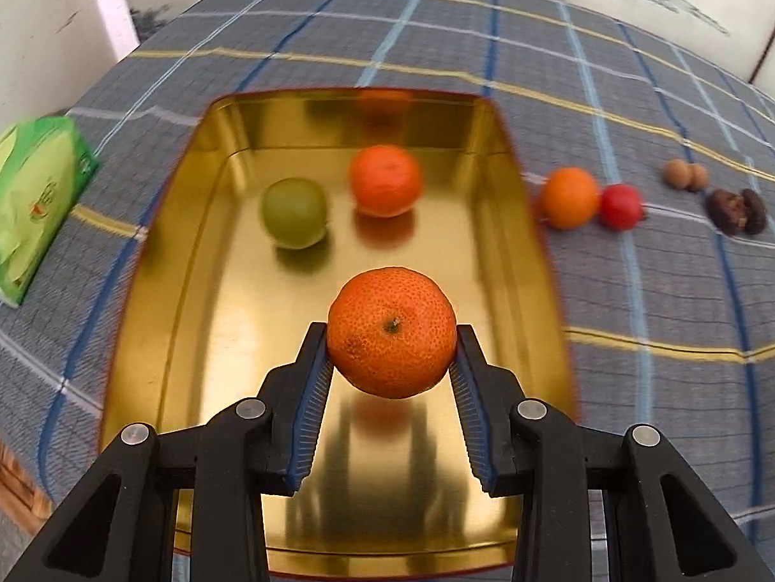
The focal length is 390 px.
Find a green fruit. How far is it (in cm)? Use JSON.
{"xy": [293, 213], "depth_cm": 19.2}
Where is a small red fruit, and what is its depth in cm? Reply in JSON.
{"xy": [621, 207], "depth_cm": 21.8}
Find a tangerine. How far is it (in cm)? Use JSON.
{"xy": [391, 331], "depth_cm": 10.7}
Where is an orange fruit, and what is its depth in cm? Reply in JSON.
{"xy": [568, 197], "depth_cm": 21.1}
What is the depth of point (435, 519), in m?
0.136
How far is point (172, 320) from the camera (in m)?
0.175
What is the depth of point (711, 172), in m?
0.283
